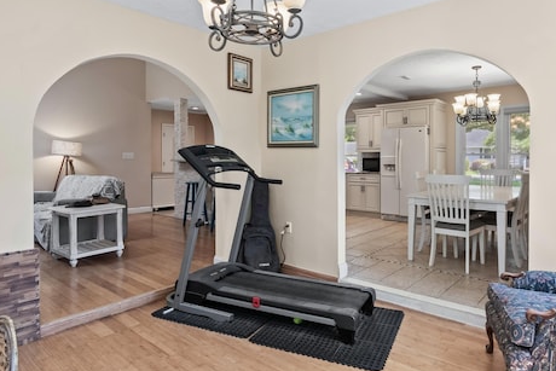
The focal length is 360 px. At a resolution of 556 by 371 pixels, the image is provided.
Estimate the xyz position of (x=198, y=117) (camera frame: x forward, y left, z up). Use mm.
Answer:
(9196, 1947, 1730)

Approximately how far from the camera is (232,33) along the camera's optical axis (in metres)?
1.84

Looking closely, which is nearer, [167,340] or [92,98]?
[167,340]

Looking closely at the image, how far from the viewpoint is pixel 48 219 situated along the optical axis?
190 inches

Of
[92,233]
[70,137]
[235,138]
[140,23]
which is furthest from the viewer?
[70,137]

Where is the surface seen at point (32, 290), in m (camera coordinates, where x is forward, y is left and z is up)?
(2.77, 1.70, -0.72)

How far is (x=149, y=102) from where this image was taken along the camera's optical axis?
308 inches

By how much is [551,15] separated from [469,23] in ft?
1.77

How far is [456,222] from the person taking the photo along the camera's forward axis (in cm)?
368

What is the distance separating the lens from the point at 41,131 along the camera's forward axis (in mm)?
6572

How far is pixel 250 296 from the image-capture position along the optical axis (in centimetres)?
287

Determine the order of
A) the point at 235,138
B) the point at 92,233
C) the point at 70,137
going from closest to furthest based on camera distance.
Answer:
the point at 235,138
the point at 92,233
the point at 70,137

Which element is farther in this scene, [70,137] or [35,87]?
[70,137]

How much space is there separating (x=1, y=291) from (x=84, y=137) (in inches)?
195

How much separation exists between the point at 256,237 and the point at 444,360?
2111 millimetres

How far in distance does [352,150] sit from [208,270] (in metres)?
5.56

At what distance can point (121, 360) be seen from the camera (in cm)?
247

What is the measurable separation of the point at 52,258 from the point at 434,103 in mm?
6254

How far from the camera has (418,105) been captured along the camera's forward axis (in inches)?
252

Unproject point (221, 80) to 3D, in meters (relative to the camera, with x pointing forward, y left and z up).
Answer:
(3.79, 0.58, 1.12)

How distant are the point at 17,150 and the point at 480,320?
3561 mm

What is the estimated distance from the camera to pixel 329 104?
355 centimetres
